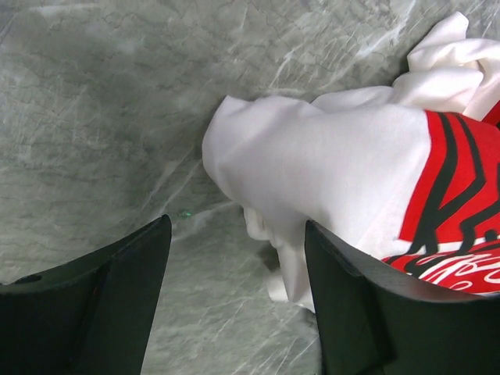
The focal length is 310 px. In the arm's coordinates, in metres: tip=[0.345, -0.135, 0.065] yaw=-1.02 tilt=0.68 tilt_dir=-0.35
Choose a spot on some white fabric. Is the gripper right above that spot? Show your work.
White fabric: at (337, 160)
Going straight down, the gripper lands at: (194, 183)
Gap right in the image: about 0.040 m
Gap up in the image: about 0.033 m
Image right, in the arm's axes = (cos(yaw), sin(yaw)) = (cos(-1.02), sin(-1.02)) = (0.523, -0.852)
Image up, in the arm's axes = (-sin(yaw), cos(yaw)) = (0.852, 0.523)
Move = gap right * image right + gap up * image up = 0.040 * (0.523, -0.852) + 0.033 * (0.852, 0.523) = (0.049, -0.017) m
Target = tip + move = (0.345, -0.135) + (0.049, -0.017) = (0.394, -0.152) m
Length of the move = sqrt(0.049^2 + (-0.017)^2) = 0.052 m
Lined up (within 0.02 m)? 0.052 >= 0.02, so no
